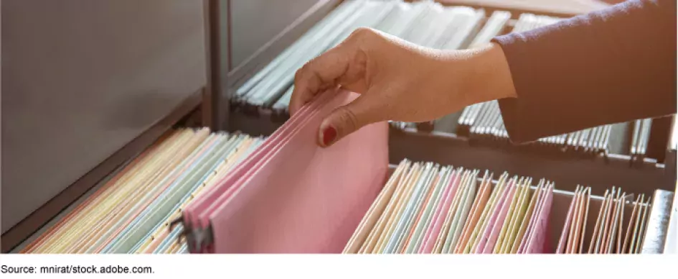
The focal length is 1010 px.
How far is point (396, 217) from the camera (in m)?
1.00
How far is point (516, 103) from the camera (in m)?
0.99
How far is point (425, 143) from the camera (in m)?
1.18
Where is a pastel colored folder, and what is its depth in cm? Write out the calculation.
Position in the image: (295, 189)
Endpoints: (195, 251), (387, 139)
Apparent span = √((387 - 195)² + (251 - 139)²) = 222 px
Physical span ≈ 20.0 cm
Distance from the camera = focal length × physical span / apparent span = 1010 × 20.0 / 222 = 91.0 cm
